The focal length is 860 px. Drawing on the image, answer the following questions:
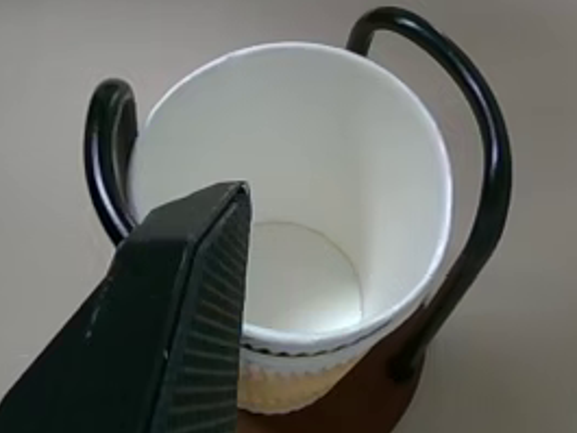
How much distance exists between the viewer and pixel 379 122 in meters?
0.214

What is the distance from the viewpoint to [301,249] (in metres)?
0.274

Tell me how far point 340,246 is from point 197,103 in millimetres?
84

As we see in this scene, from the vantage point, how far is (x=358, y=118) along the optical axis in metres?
0.217

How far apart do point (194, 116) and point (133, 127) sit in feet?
0.050

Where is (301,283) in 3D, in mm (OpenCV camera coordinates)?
(4, 20, 271)

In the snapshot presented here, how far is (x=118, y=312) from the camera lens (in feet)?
0.243

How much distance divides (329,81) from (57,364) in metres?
0.148

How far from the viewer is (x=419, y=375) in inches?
11.26

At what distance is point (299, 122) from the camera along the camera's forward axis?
0.226m

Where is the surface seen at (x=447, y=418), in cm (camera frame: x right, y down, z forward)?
(5.2, 6.5, 28.5)

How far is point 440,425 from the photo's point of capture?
284 millimetres

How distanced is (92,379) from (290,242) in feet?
0.683

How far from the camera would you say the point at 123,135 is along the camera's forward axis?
19.4 cm

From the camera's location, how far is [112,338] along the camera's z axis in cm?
7.2

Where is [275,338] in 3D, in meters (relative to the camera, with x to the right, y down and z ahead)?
(-0.002, 0.024, 0.176)
